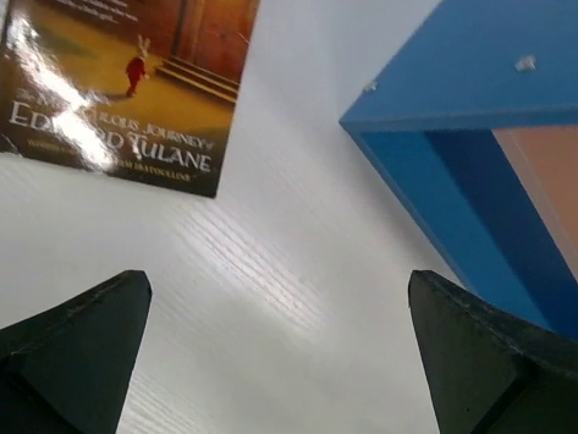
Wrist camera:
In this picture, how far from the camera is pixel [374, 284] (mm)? Roughly 385 mm from the viewpoint.
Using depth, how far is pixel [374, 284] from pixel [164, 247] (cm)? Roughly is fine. Around 17 cm.
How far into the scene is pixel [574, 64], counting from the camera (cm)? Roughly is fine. It's roughly 22 cm from the lens.
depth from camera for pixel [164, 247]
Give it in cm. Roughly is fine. Looks like 30 cm.
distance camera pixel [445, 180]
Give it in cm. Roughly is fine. About 39 cm.
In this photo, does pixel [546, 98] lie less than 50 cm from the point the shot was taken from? Yes
